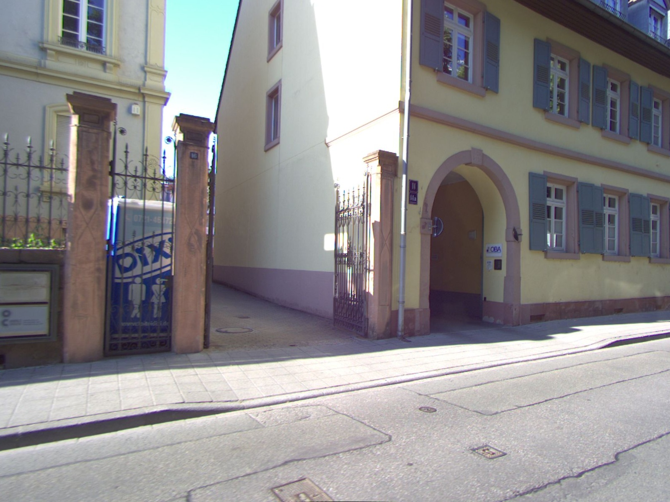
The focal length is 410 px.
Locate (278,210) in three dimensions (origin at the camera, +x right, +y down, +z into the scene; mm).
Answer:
(-1821, -1278, 13486)

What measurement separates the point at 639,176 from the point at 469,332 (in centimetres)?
937

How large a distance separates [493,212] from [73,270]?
9.04 meters

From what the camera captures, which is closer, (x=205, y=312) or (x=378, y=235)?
(x=205, y=312)

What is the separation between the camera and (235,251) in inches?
686

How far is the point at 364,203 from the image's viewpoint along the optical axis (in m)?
8.07

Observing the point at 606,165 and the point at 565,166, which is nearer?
the point at 565,166

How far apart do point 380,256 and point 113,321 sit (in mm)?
4644

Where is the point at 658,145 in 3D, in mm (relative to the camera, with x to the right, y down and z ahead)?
(10860, -3405, 13540)

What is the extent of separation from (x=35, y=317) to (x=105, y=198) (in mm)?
1764

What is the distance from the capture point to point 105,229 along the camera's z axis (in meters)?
6.15

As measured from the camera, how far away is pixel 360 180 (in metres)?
9.31

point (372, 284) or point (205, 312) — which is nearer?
point (205, 312)

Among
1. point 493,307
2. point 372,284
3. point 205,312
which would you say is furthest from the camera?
point 493,307

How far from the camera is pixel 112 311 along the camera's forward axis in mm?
6302

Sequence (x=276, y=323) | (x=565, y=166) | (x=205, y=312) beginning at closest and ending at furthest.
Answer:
(x=205, y=312)
(x=276, y=323)
(x=565, y=166)

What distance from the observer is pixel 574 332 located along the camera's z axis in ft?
28.5

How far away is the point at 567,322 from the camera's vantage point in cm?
962

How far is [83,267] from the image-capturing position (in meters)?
5.63

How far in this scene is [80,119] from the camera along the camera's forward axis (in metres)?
5.67

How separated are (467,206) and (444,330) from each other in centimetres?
491

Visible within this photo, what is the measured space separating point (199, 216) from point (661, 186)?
49.9 feet

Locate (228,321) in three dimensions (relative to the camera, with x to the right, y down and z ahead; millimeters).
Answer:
(-2264, 1461, 8890)
